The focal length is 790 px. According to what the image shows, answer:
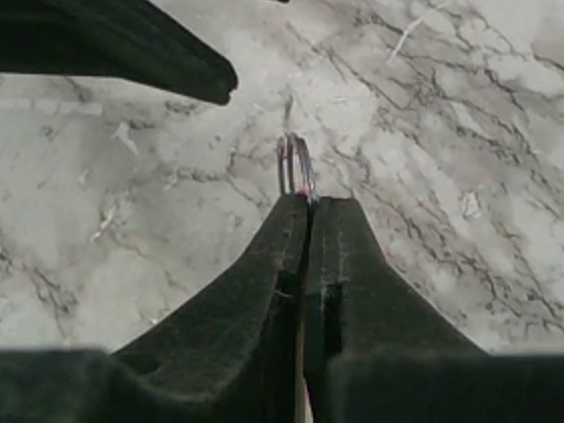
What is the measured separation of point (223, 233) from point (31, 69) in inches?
6.49

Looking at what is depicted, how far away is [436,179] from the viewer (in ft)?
1.071

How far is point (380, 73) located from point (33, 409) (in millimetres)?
318

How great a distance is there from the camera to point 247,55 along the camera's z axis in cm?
35.8

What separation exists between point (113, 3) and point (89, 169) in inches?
8.51

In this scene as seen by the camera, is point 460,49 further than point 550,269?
Yes

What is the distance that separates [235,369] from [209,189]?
0.281 m

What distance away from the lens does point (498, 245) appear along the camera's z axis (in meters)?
0.315

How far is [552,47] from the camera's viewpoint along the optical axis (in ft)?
1.061

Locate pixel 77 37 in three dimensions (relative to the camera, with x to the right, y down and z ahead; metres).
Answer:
(-0.046, -0.039, 0.179)

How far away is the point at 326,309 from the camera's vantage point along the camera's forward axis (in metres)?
0.092

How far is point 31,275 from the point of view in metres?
0.364

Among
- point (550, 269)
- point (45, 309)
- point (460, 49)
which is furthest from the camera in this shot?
point (45, 309)

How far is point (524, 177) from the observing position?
317 millimetres

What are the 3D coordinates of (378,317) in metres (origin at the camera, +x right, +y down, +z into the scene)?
(0.011, 0.011, 0.088)

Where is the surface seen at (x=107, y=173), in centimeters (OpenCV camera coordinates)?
(-7.8, -1.8, 36.4)

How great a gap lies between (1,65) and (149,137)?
17.1cm

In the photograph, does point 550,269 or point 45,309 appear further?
point 45,309

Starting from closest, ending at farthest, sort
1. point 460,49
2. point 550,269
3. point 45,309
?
point 550,269, point 460,49, point 45,309

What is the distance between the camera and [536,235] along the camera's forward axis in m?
0.312

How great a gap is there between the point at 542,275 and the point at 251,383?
0.865ft

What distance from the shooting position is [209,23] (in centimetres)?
36.6
